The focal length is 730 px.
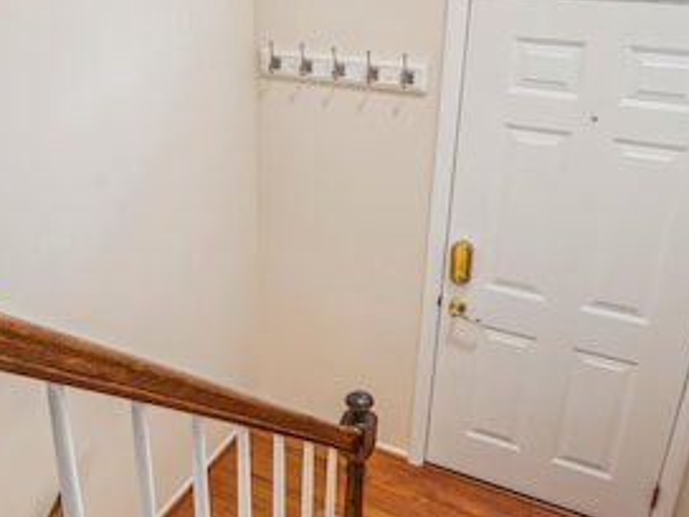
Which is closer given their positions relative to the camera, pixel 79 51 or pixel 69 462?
pixel 69 462

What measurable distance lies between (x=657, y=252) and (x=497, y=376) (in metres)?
0.81

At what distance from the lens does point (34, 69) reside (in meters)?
1.87

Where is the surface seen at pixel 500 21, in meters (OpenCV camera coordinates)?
(0.51, -0.78, 2.44)

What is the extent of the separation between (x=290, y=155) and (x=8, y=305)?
4.44ft

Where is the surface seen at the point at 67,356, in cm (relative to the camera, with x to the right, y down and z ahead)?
(-29, 10, 73)

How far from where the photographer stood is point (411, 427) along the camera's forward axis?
3.28 m

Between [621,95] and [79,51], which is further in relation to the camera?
[621,95]

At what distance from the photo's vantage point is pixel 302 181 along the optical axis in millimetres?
2988

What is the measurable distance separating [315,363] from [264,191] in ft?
2.78

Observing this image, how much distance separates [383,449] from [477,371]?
67 centimetres

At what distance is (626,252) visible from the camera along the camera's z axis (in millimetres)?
2590

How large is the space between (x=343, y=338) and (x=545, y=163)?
119cm

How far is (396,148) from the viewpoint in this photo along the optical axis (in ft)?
9.08

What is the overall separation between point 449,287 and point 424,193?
40 cm

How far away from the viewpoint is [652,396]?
9.09 feet

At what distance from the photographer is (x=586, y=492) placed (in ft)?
10.1

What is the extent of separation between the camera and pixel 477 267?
2.84 metres

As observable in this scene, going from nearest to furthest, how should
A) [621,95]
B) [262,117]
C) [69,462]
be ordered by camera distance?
[69,462] → [621,95] → [262,117]

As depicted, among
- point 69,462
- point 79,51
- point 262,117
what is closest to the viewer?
point 69,462

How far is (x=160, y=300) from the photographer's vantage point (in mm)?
2615

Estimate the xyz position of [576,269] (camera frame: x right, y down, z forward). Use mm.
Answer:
(824, 39, 2686)

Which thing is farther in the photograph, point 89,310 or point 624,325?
point 624,325
